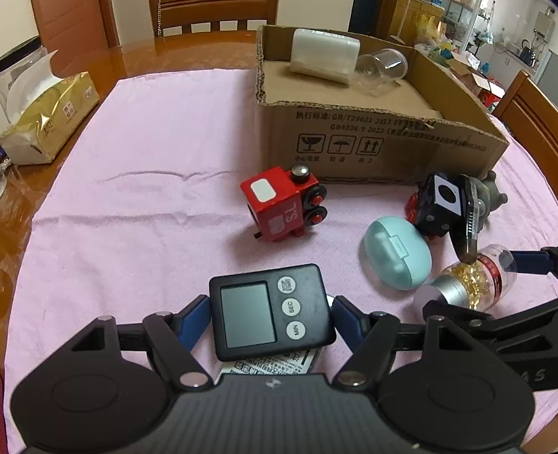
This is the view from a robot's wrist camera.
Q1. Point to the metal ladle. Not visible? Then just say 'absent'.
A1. absent

Q2. Locate the black digital timer with one point. Not visible? Then just say 'absent'.
A2. 272,314

